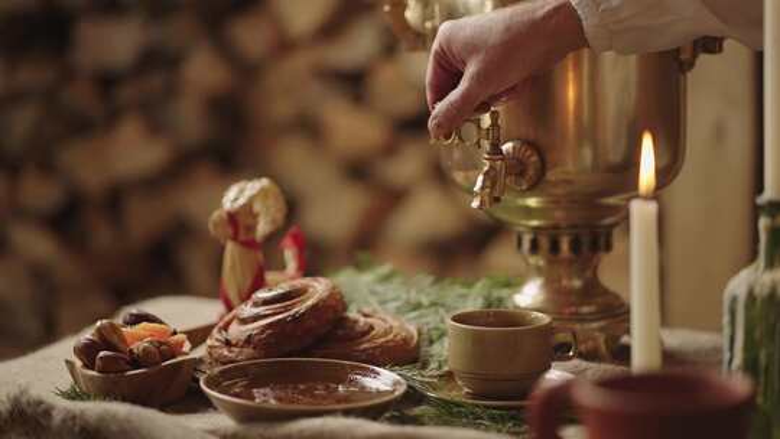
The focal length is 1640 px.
depth of the straw doll at x=249, y=238 ... 1.6 meters
longest side of the ceramic cup at x=503, y=350 ... 0.1 meters
the ceramic cup at x=503, y=350 camera depth ... 1.3 meters
Euclidean the ceramic cup at x=503, y=350–the straw doll at x=249, y=238 ... 0.4 meters
